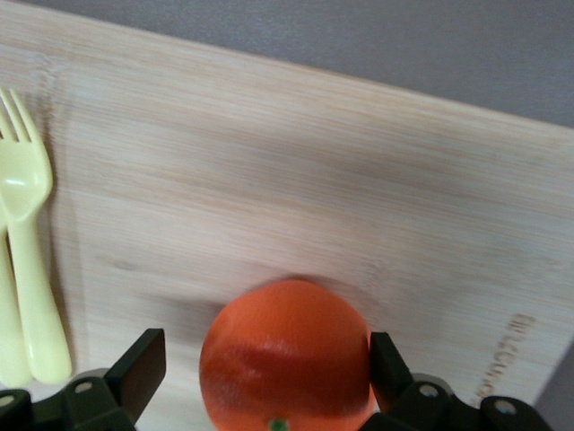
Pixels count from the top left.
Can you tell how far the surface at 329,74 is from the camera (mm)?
139 millimeters
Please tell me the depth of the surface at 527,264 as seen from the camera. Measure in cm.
15.6 centimeters
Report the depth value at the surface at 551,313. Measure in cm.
16.3 centimeters
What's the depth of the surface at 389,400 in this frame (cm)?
11.9 centimeters
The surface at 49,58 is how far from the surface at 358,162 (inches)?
5.3 inches
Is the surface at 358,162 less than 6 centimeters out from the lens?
No
